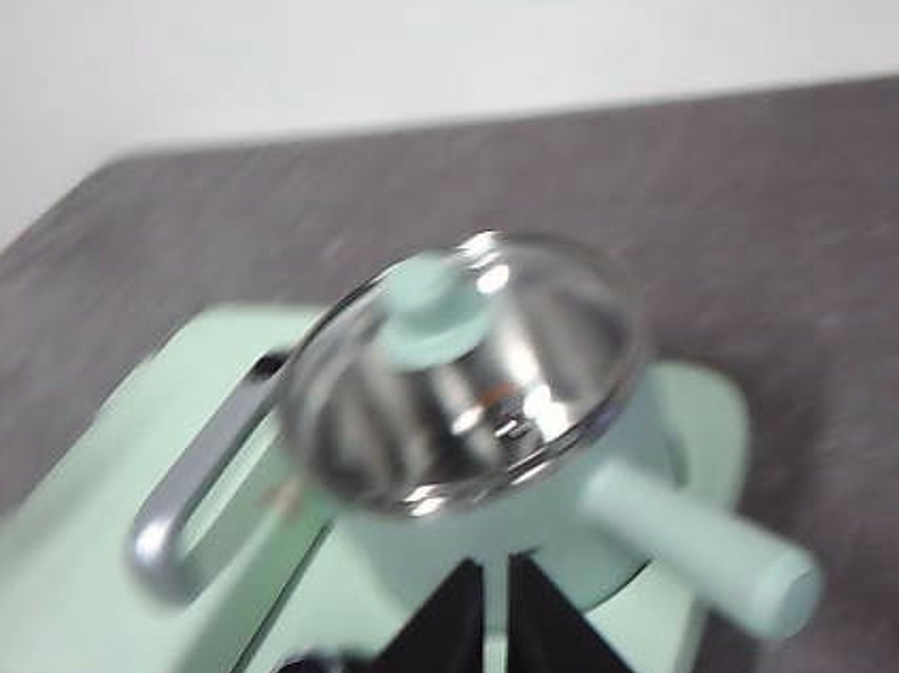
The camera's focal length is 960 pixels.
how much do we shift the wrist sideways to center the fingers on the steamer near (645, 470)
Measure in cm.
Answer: 5.9 cm right
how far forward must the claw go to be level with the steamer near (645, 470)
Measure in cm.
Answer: 22.4 cm
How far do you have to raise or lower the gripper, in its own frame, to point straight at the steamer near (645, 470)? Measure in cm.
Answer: 10.1 cm down
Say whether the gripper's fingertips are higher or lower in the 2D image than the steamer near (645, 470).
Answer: lower
